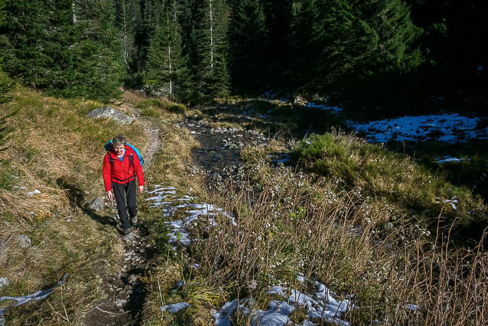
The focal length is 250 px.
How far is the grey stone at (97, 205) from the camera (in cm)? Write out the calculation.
Edges: (88, 207), (101, 201)
Real span ≈ 29.0 cm
Apparent span = √((101 - 88)² + (207 - 201)²) = 14 px
Depth = focal length × real span / apparent span = 250 × 29.0 / 14 = 517.9 cm
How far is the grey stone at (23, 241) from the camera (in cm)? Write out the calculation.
Edges: (18, 234), (28, 246)
Real span ≈ 21.4 cm
Apparent span = √((28 - 18)² + (246 - 234)²) = 16 px
Depth = focal length × real span / apparent span = 250 × 21.4 / 16 = 334.4 cm
